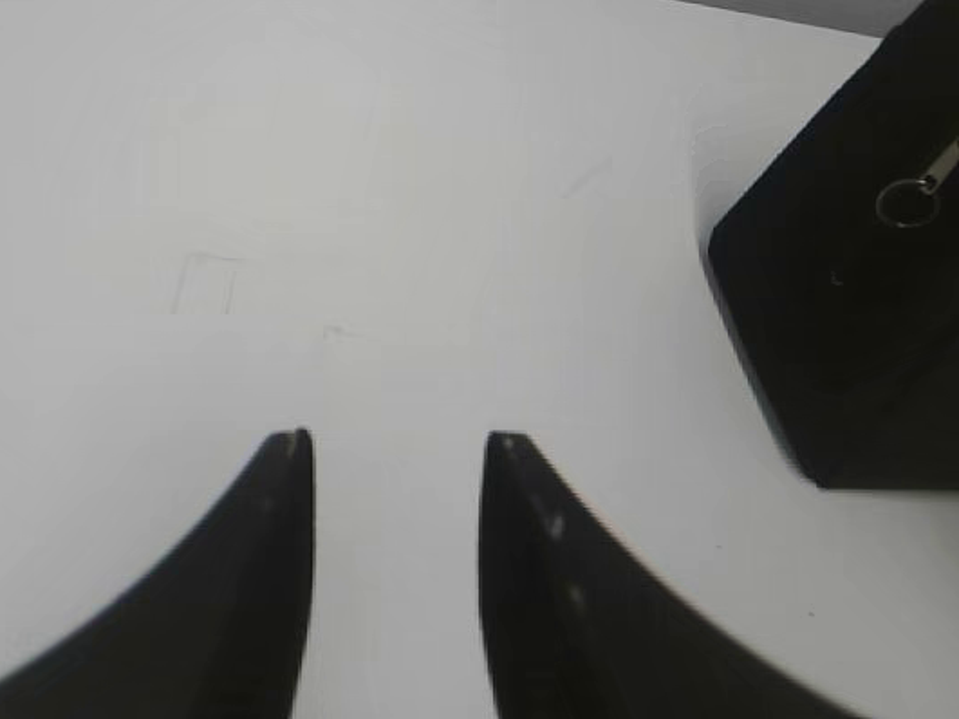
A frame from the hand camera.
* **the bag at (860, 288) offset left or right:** 200 mm to the right.
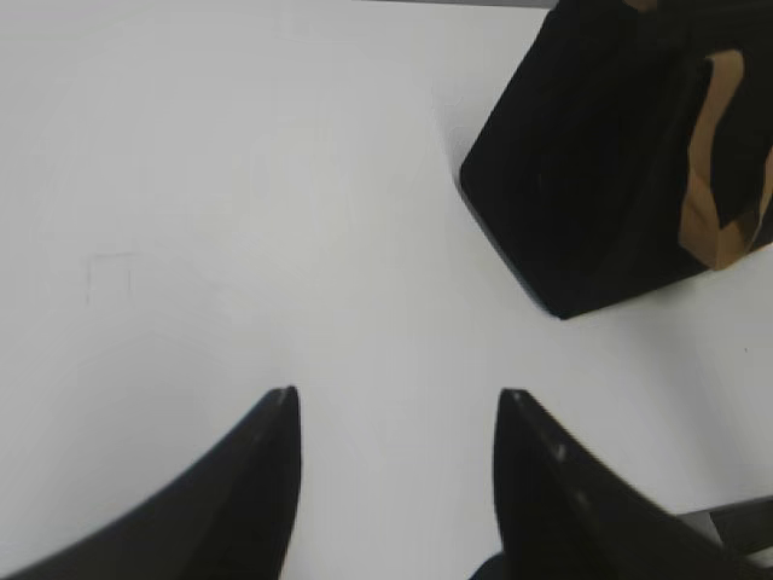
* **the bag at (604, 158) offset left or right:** 121 mm to the right.
